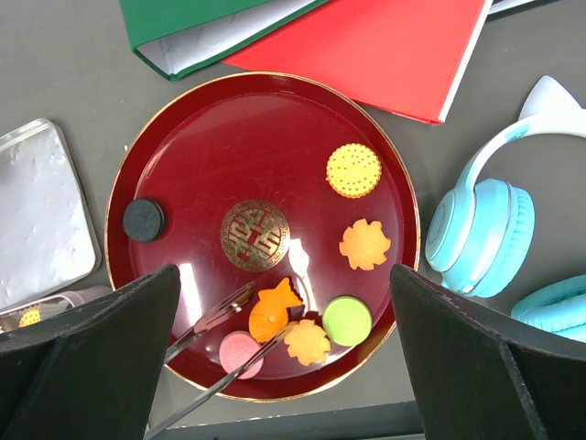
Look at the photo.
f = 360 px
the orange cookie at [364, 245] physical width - 37 millimeters.
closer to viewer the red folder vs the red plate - The red folder.
